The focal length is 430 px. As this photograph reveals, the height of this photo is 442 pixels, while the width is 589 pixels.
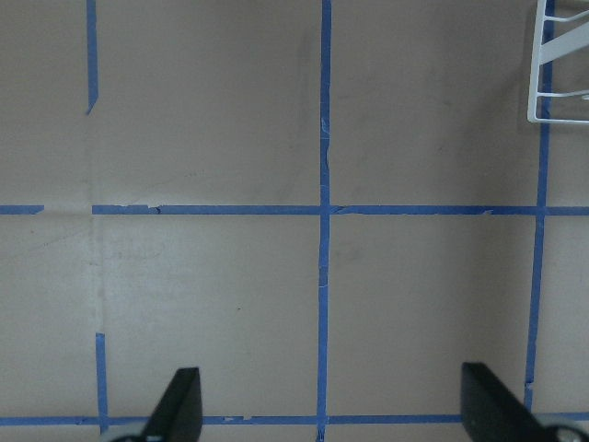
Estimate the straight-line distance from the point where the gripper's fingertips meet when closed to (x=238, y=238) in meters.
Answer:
0.316

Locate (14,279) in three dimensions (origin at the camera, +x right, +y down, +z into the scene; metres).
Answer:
(-0.307, 0.064, 0.464)

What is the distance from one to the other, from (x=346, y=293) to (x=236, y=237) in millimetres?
135

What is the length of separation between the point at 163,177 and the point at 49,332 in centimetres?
21.5

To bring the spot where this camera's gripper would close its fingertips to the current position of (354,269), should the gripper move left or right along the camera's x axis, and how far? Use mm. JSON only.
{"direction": "right", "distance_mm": 52}

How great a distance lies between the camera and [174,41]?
44.4 cm

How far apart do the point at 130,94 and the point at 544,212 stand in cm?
46.3

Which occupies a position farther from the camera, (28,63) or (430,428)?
(430,428)

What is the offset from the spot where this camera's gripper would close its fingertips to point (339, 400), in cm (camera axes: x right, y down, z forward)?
(3.7, 14.5, 32.5)

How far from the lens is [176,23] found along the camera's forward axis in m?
0.442

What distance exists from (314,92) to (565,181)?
29.1 cm

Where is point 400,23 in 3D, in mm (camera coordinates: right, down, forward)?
(109, -206, 447)

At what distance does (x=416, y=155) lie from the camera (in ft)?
1.510

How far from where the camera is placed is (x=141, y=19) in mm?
441

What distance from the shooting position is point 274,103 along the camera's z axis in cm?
45.2

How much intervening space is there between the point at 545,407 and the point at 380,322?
21.9 centimetres

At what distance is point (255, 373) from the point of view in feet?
1.576

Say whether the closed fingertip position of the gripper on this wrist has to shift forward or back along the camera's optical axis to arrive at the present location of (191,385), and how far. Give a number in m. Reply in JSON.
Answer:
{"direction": "back", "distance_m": 0.026}

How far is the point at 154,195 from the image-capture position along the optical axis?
0.459m

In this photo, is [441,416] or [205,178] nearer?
[205,178]

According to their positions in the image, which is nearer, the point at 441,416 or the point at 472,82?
the point at 472,82

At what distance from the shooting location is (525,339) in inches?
19.02

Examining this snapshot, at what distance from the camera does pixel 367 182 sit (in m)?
0.462

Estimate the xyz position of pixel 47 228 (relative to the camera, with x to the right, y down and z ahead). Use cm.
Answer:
(-26.8, 0.8, 46.0)

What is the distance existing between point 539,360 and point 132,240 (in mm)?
476
